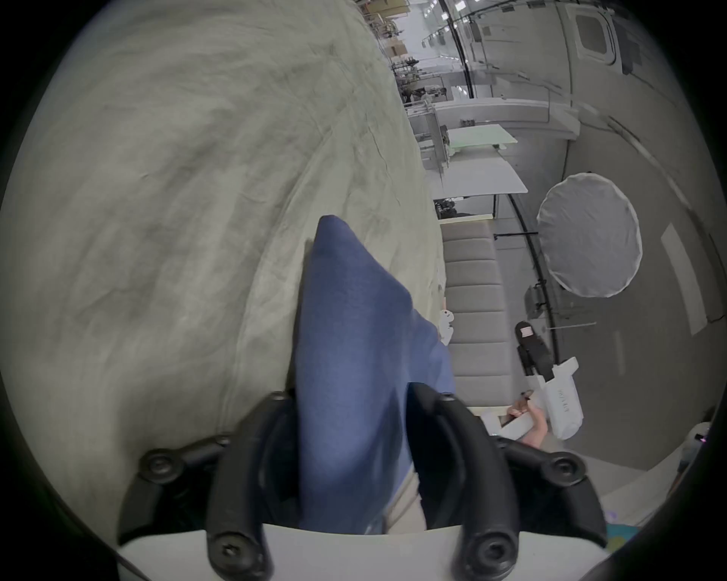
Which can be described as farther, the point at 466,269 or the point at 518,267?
the point at 518,267

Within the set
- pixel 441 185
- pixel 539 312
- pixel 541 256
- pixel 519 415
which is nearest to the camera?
pixel 519 415

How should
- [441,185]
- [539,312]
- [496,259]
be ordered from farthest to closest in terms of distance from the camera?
[539,312], [441,185], [496,259]

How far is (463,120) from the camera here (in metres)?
3.886

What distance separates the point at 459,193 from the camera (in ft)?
8.453

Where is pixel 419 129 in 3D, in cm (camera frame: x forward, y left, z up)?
(412.3, -134.0, 388.1)

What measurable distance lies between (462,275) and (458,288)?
0.080 meters

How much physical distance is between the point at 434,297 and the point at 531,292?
7050 mm

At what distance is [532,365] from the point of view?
0.955 ft

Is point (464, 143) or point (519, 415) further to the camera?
point (464, 143)

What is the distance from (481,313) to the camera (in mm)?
1007

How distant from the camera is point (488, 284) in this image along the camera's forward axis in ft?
3.450

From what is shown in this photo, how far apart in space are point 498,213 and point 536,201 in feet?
8.843

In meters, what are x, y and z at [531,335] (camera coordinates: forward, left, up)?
(0.319, -0.313, -0.082)

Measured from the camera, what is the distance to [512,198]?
7.117 metres

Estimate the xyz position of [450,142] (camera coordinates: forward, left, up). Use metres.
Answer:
(3.067, -1.543, 2.674)

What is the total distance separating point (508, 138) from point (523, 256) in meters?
5.287

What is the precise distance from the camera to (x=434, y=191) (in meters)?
2.783

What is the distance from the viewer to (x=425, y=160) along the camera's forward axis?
3299 mm

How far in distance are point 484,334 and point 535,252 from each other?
7641 millimetres

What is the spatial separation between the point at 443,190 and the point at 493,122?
378.5 centimetres

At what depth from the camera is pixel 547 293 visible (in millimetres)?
5146

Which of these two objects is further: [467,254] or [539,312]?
[539,312]
